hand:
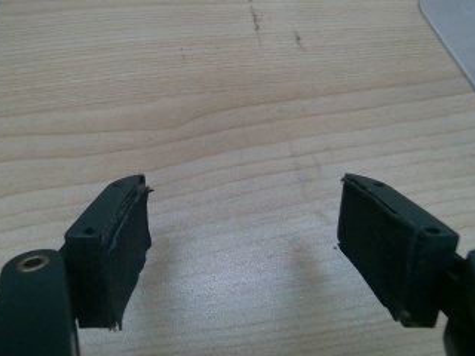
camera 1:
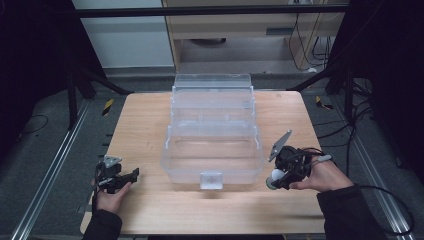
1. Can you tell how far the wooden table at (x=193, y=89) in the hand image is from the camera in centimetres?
roughly 15.9 centimetres
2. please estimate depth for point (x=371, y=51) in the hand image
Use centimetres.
roughly 18.0 centimetres
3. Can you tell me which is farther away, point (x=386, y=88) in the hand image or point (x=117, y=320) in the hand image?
point (x=386, y=88) in the hand image
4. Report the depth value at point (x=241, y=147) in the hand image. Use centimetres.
roughly 14.5 centimetres
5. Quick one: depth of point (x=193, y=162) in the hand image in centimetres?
roughly 14.0 centimetres
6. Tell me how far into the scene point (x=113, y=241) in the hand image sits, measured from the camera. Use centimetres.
roughly 7.0 centimetres
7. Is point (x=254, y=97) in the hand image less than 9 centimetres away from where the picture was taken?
no
